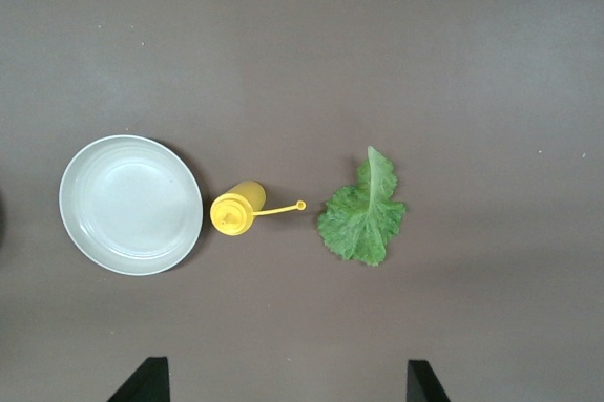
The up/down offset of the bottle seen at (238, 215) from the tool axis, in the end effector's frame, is 34 mm up.
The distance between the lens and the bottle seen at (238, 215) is 435 mm.
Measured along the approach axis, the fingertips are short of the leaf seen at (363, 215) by 413 mm.
